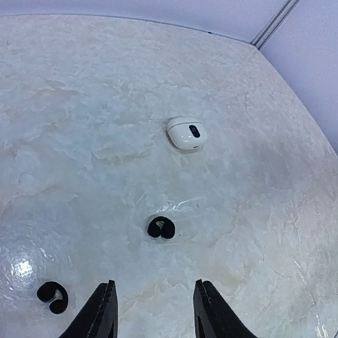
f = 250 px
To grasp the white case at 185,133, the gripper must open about 5.3 centimeters.
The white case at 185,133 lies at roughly 30.2 centimeters from the camera.
